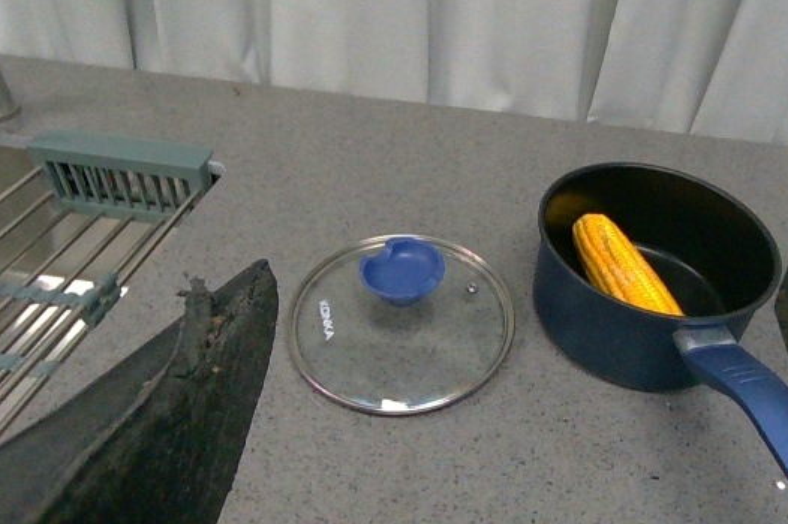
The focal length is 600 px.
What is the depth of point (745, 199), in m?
0.616
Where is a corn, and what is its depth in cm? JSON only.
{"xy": [619, 270], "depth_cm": 42.7}
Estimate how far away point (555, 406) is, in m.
0.401
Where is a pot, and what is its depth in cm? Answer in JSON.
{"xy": [701, 240], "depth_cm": 49.0}
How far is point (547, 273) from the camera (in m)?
0.429
